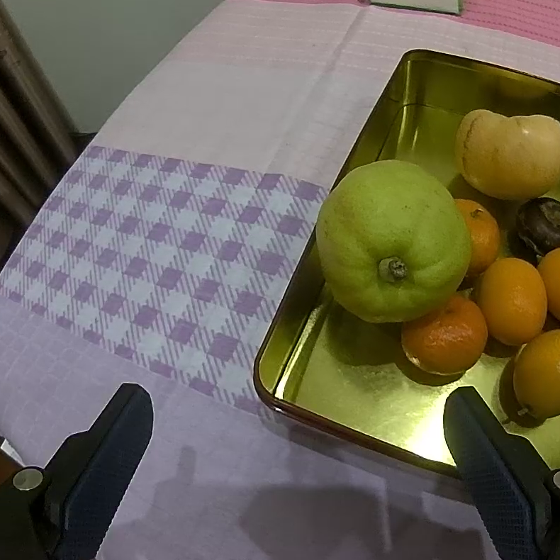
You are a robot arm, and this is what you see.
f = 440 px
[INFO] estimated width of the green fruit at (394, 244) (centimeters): 5.6
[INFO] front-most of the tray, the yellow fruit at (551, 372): yellow fruit
